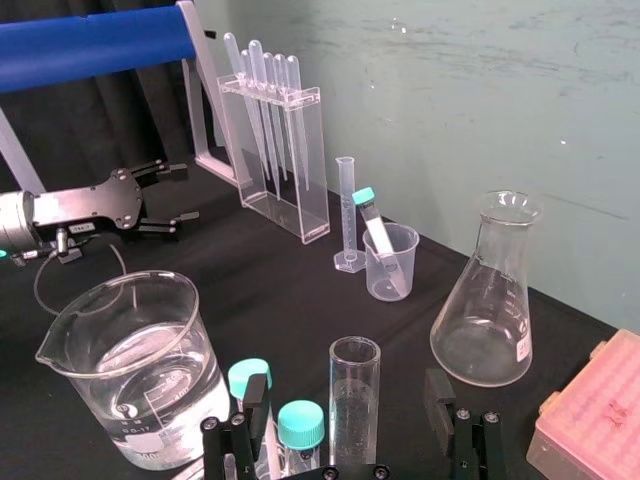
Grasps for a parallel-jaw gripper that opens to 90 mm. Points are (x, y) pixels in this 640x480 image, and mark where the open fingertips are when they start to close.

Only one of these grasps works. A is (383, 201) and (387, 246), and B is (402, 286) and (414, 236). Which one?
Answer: B

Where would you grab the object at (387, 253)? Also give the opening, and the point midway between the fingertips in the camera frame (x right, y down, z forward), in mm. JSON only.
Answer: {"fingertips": [[343, 219], [430, 224]], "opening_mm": 88, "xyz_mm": [62, -25, 400]}

